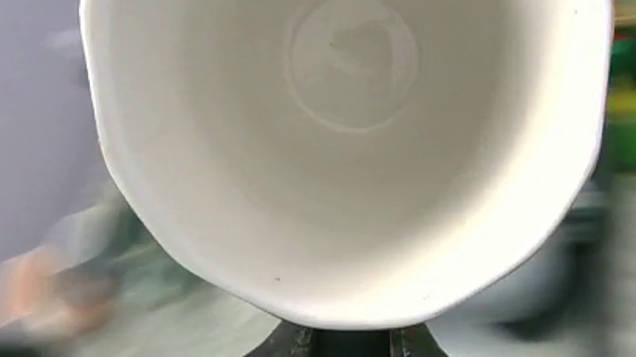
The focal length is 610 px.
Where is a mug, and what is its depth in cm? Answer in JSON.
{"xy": [347, 61], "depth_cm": 11.8}
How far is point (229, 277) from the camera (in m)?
0.097
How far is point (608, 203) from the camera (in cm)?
46.5
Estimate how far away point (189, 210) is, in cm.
9.9
